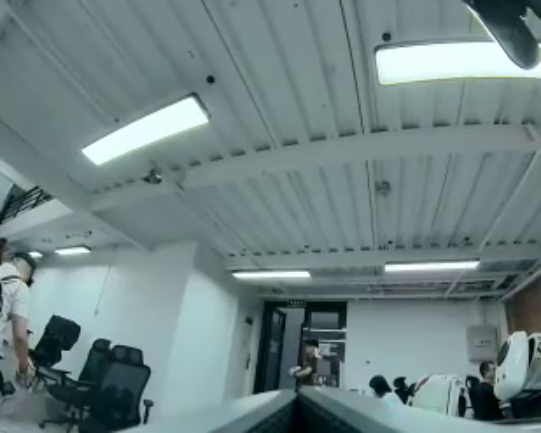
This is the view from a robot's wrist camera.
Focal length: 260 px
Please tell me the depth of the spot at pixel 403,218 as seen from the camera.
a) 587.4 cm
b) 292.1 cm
b
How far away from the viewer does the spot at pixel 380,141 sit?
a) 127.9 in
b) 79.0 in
b
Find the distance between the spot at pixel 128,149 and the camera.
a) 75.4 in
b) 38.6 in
a
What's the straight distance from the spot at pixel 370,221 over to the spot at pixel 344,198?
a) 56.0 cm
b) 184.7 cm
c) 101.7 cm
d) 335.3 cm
a
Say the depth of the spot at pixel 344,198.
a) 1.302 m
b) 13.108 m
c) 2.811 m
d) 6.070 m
c
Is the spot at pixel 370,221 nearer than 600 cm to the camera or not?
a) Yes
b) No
a
